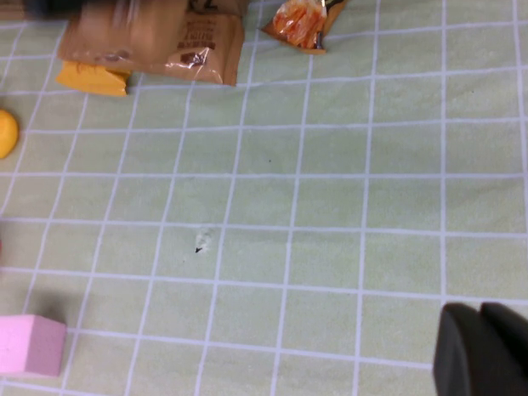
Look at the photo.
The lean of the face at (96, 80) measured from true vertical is 36°.
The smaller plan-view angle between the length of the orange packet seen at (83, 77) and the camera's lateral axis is 9°.
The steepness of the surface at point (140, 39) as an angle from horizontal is 25°.
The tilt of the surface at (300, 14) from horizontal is 26°.
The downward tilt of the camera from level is 62°.
